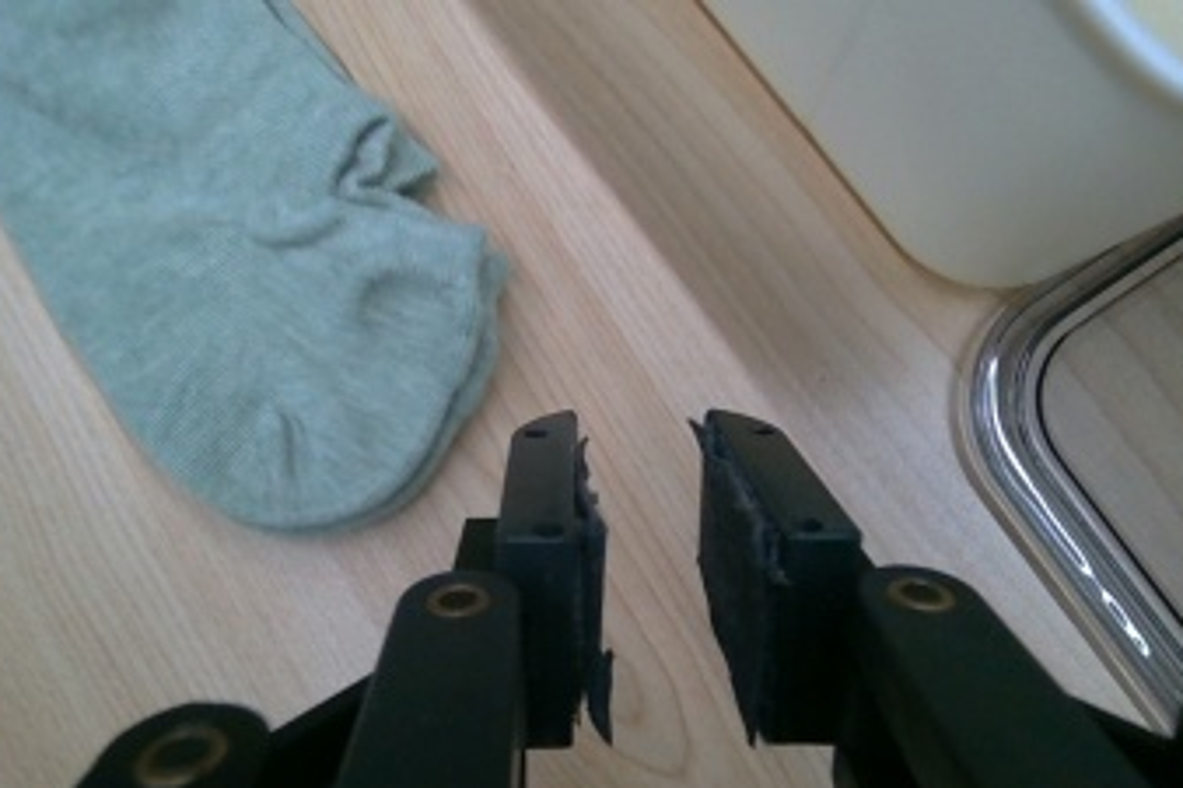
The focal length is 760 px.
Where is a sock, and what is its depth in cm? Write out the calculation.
Location: (271, 299)
Opposite edges: (63, 332), (386, 110)
Apparent span = √((386 - 63)² + (332 - 110)²) = 392 px
True span ≈ 8.7 cm
Depth = focal length · true span / apparent span = 760 · 8.7 / 392 = 16.9 cm
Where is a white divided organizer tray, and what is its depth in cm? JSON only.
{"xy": [1027, 127], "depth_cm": 11.3}
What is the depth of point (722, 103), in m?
0.172
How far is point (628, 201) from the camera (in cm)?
16.9
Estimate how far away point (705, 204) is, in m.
0.168
